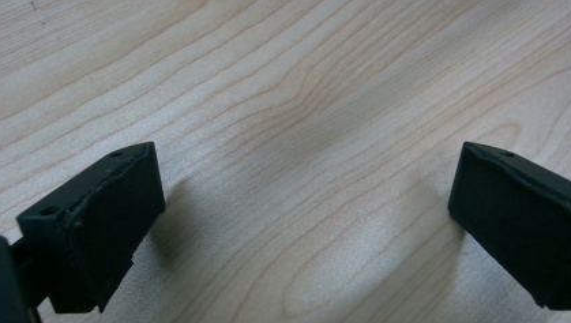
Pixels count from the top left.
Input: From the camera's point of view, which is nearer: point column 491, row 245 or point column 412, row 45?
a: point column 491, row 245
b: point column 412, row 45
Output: a
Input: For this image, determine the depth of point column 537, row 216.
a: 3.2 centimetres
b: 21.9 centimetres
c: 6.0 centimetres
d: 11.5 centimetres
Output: c
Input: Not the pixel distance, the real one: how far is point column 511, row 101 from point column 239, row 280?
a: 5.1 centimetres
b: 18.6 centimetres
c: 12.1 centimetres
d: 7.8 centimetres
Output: c
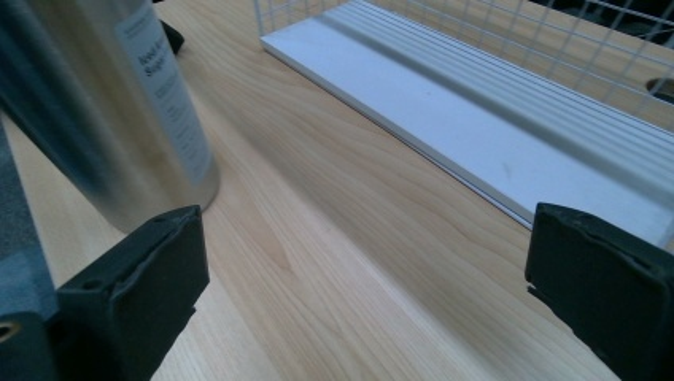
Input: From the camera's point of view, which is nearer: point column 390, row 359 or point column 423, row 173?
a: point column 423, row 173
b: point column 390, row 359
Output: b
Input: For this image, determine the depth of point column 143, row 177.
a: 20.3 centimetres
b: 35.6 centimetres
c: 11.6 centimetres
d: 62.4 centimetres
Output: a
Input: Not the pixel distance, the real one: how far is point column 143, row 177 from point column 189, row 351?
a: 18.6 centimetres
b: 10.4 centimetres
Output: b
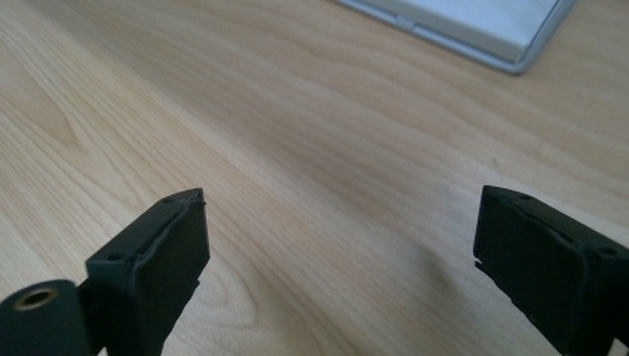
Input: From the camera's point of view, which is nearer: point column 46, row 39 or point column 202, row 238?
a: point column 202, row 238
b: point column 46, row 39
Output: a
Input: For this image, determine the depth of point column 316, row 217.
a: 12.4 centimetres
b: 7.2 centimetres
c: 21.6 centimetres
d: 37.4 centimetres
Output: a
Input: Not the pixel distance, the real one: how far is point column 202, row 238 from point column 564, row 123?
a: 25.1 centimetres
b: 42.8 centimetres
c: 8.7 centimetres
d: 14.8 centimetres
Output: d
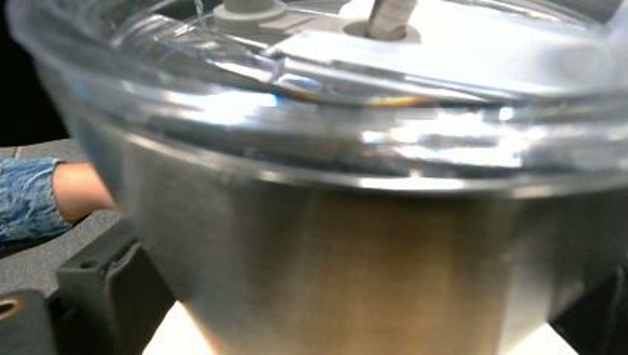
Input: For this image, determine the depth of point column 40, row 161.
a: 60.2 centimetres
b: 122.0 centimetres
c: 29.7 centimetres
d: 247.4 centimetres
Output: c
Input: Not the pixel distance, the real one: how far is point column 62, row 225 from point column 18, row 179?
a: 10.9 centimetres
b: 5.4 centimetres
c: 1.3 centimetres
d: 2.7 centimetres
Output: b
